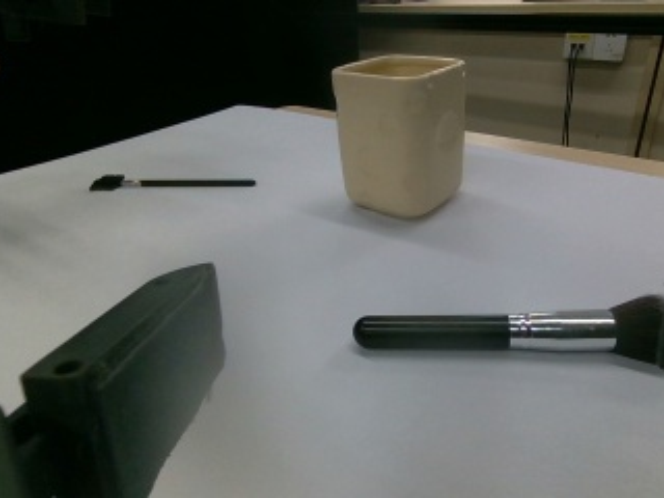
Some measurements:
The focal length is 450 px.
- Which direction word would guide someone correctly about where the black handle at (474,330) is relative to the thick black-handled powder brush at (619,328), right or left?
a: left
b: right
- a
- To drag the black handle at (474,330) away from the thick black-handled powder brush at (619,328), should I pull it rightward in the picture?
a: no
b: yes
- a
